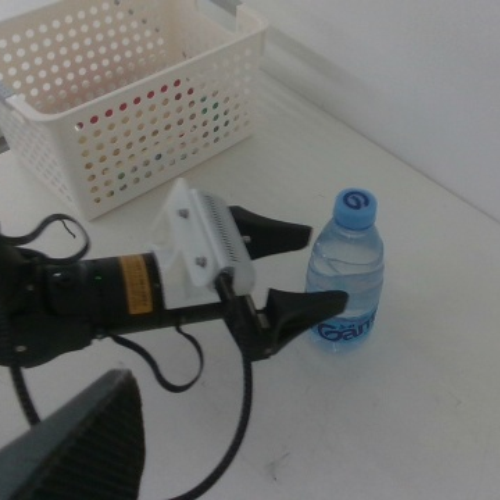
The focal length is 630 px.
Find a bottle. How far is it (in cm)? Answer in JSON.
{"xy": [346, 265], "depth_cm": 47.9}
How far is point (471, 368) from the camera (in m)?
0.56
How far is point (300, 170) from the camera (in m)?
0.72
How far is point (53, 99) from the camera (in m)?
0.72
